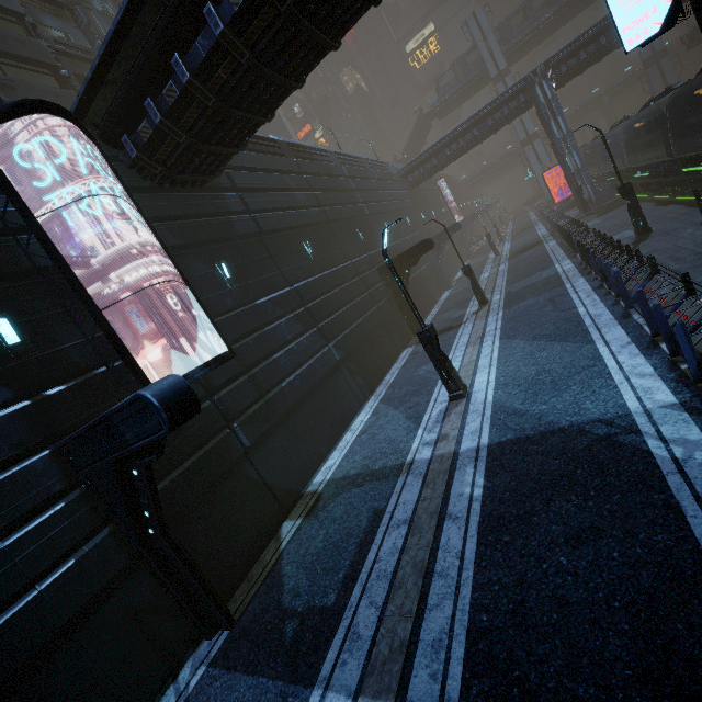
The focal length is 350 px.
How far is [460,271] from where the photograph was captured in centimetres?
3994

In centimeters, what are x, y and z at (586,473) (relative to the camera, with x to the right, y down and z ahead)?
(401, 208, 598)

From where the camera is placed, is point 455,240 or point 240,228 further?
point 455,240

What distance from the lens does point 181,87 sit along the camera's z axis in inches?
328

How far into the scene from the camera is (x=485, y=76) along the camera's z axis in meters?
48.8

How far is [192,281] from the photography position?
1062 centimetres

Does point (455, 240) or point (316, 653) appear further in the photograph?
point (455, 240)

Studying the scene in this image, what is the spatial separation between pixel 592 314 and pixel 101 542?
14.3 metres

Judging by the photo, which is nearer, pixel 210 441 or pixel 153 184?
pixel 210 441

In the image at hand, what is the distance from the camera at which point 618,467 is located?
5746mm

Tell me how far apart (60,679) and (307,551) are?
14.7 ft

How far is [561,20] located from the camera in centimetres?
4453

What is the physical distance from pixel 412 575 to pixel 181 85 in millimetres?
11552

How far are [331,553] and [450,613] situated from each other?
10.6 feet

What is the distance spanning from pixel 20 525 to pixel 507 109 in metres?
38.2

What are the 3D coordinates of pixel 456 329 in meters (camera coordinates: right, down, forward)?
(5.58, -1.13, 18.52)

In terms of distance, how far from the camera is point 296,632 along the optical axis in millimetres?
6191

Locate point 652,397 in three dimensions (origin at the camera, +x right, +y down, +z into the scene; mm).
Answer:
(5787, 896, 6746)

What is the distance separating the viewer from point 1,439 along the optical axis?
6.01m

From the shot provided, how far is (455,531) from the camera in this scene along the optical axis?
20.8 feet

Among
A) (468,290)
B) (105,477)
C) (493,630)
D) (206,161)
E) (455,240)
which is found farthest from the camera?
(455,240)

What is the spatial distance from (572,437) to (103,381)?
385 inches

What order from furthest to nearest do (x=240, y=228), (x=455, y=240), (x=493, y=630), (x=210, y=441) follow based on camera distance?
(x=455, y=240) > (x=240, y=228) > (x=210, y=441) > (x=493, y=630)
